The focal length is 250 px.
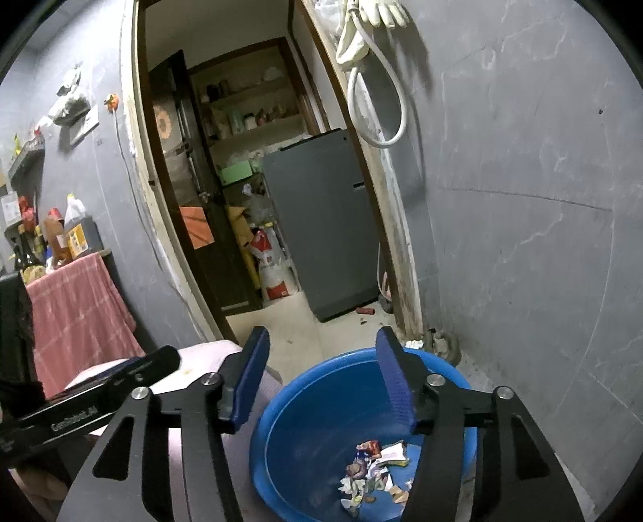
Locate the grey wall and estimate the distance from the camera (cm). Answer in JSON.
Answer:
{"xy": [523, 241], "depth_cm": 37.1}

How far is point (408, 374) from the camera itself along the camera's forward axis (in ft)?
0.268

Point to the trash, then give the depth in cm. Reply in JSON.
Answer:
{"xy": [374, 470], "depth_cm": 34.2}

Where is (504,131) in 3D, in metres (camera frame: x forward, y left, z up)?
(0.309, -0.347, 0.255)

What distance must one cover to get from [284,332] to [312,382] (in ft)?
3.199

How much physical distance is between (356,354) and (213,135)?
1953 millimetres

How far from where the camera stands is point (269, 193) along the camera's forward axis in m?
1.012

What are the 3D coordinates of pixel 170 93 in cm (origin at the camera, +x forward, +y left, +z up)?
(113.3, 100.9, 118.1)

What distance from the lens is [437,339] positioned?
830 mm

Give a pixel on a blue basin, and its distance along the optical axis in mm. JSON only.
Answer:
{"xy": [322, 402], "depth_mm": 342}

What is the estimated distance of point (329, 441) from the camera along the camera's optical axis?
0.353 metres

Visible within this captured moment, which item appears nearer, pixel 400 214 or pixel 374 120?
pixel 374 120

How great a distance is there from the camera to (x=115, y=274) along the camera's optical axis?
0.646 metres

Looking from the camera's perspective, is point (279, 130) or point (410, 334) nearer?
point (410, 334)

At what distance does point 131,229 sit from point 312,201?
0.738 meters

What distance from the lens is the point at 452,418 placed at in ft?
0.184

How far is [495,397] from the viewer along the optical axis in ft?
0.204

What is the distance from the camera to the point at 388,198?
2.360ft

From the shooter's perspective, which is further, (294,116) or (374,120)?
(294,116)

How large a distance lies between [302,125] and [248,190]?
0.720 m
